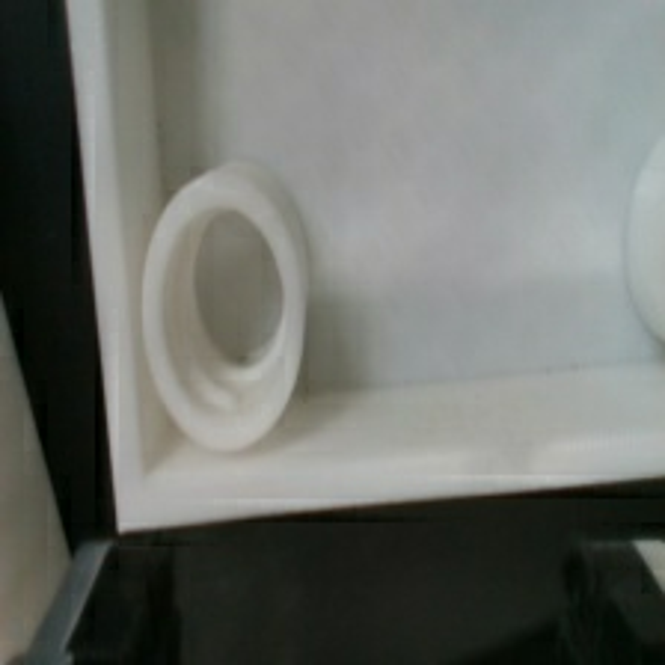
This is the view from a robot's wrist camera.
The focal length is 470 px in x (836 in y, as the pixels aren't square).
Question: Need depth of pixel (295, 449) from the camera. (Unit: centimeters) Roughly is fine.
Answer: The camera is 11 cm from pixel (295, 449).

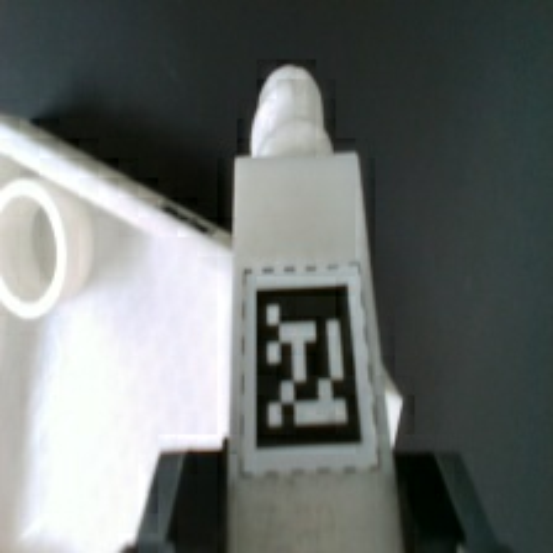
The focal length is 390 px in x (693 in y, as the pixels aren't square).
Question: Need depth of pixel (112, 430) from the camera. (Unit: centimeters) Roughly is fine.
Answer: The camera is 19 cm from pixel (112, 430).

